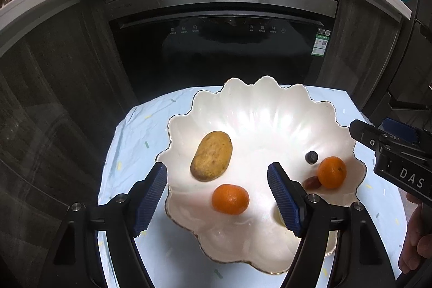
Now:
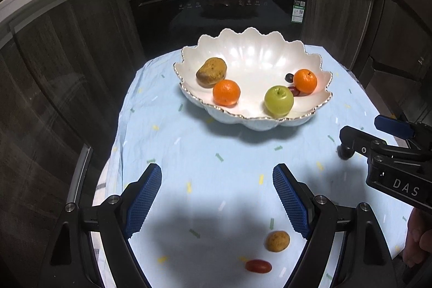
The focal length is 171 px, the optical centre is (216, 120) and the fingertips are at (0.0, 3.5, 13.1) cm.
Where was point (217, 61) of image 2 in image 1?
[220, 145]
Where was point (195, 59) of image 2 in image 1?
[189, 134]
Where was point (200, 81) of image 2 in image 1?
[196, 178]
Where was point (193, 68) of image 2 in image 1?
[185, 150]
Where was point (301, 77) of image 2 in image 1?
[328, 170]
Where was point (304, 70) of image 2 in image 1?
[333, 159]
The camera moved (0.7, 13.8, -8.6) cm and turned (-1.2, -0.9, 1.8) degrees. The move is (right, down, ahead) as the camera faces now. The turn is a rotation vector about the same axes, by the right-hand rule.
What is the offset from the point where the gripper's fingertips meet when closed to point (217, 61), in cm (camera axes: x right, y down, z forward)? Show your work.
Match in image 1: (220, 145)
Lens distortion: small
Without the rotation = (220, 145) rotated by (1.2, 0.9, -1.8) degrees = (223, 141)
Disparity in y = 141 - 61 = 80 px
Pixels from centre = 141 - 120 = 21 px
Depth = (focal length * move down - pixels from centre * move ahead) / disparity = (171 * 13.8 - 21 * (-8.6)) / 80 = (2359.8 - (-180.6)) / 80 = 2540.4 / 80 = 31.8 cm
Right of the camera ~ 0.2 cm
Down from the camera ~ -11.4 cm
From the fingertips = (right, down, depth) - fingertips = (0.2, -11.4, 31.8) - (0.0, 3.5, 13.1) = (0.2, -14.9, 18.7) cm
Between the fingers? no
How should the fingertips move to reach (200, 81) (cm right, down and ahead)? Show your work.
Match in image 1: (196, 178)
Lens distortion: small
Without the rotation = (196, 178) rotated by (1.2, 0.9, -1.8) degrees = (201, 174)
Disparity in y = 174 - 81 = 93 px
Pixels from centre = 174 - 120 = 54 px
Depth = (focal length * move down - pixels from centre * move ahead) / disparity = (171 * 13.8 - 54 * (-8.6)) / 93 = (2359.8 - (-464.4)) / 93 = 2824.2 / 93 = 30.4 cm
Right of the camera ~ -3.0 cm
Down from the camera ~ -7.1 cm
From the fingertips = (right, down, depth) - fingertips = (-3.0, -7.1, 30.4) - (0.0, 3.5, 13.1) = (-3.0, -10.6, 17.3) cm
Between the fingers? no
